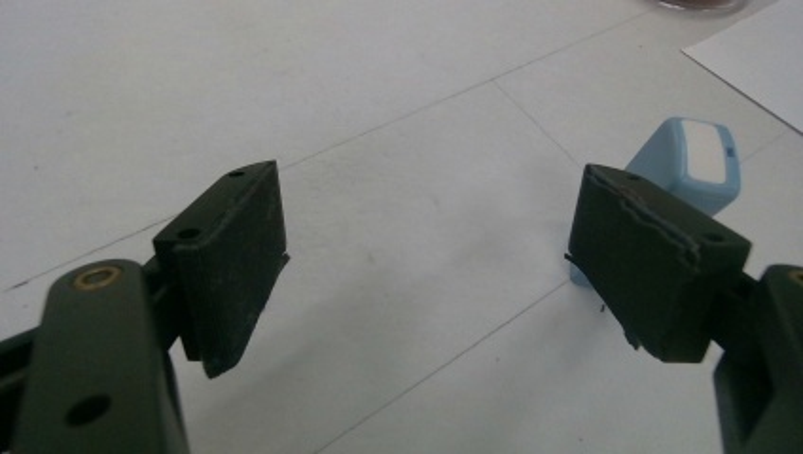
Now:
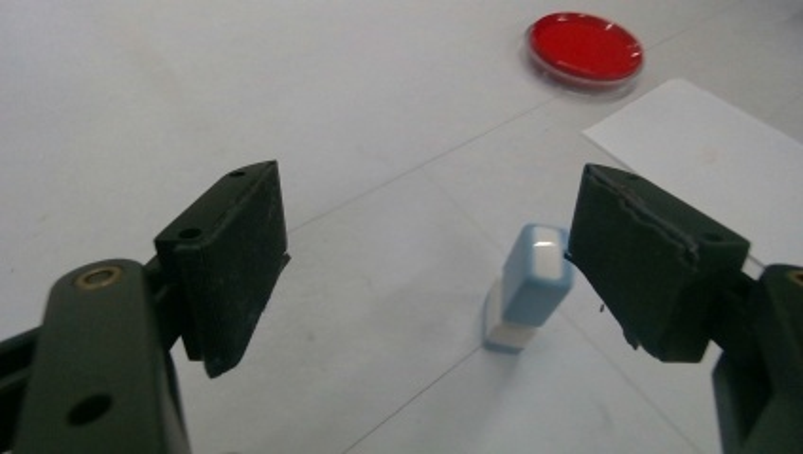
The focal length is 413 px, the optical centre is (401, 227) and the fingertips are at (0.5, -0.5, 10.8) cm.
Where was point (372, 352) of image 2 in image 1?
[441, 279]
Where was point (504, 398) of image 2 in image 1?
[598, 338]
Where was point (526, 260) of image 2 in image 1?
[674, 159]
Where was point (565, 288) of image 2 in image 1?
[730, 195]
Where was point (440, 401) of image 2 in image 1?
[522, 338]
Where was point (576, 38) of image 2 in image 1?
out of view
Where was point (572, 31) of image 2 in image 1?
out of view
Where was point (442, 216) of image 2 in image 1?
[520, 134]
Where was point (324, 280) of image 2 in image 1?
[385, 197]
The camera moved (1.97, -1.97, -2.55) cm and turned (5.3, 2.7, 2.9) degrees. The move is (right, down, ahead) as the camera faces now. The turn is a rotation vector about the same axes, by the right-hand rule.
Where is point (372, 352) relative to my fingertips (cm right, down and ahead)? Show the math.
Same point in image 1: (441, 279)
Lens distortion: small
With the camera's turn undone = (441, 279) rotated by (-5.3, -2.7, -2.9) degrees = (425, 316)
Disparity in x = 425 - 372 = 53 px
Pixels from centre = 425 - 401 = 24 px
Depth = (focal length * move right - pixels from centre * move ahead) / disparity = (413 * 1.97 - 24 * (-2.55)) / 53 = (813.61 - (-61.2)) / 53 = 874.81 / 53 = 16.5 cm
Right of the camera = (x - centre x) * depth / focal length = (372 - 401) * 16.5 / 413 = -1.2 cm
Down from the camera = (y - centre y) * depth / focal length = (352 - 227) * 16.5 / 413 = 5.0 cm
From the fingertips = (right, down, depth) - fingertips = (-1.2, 5.0, 16.5) - (0.5, -0.5, 10.8) = (-1.7, 5.5, 5.7) cm
Between the fingers? no
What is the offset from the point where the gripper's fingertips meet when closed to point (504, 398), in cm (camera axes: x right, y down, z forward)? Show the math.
Same point in image 1: (598, 338)
Lens distortion: small
With the camera's turn undone = (598, 338) rotated by (-5.3, -2.7, -2.9) degrees = (586, 367)
Disparity in x = 586 - 504 = 82 px
Pixels from centre = 586 - 401 = 185 px
Depth = (focal length * move right - pixels from centre * move ahead) / disparity = (413 * 1.97 - 185 * (-2.55)) / 82 = (813.61 - (-471.75)) / 82 = 1285.36 / 82 = 15.7 cm
Right of the camera = (x - centre x) * depth / focal length = (504 - 401) * 15.7 / 413 = 3.9 cm
Down from the camera = (y - centre y) * depth / focal length = (398 - 227) * 15.7 / 413 = 6.5 cm
From the fingertips = (right, down, depth) - fingertips = (3.9, 6.5, 15.7) - (0.5, -0.5, 10.8) = (3.4, 7.0, 4.9) cm
Between the fingers? no
